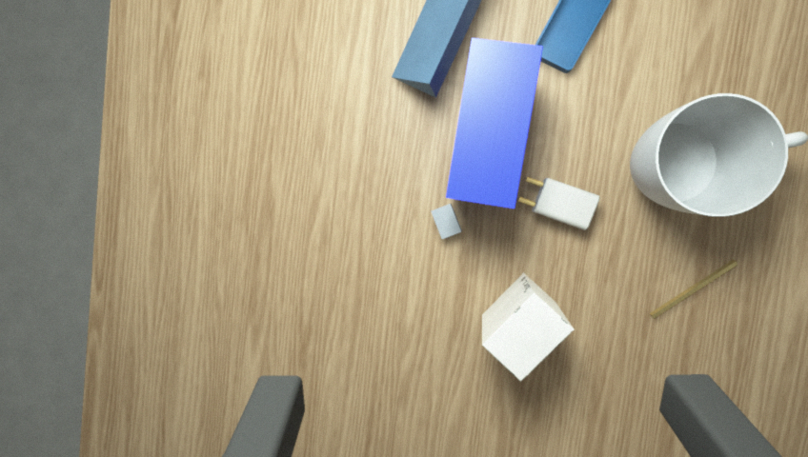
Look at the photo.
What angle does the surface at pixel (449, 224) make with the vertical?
90°

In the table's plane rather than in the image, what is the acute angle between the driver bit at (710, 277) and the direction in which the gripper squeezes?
36°

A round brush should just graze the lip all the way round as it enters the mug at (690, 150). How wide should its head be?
8.2 cm

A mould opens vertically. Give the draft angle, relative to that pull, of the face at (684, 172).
90°

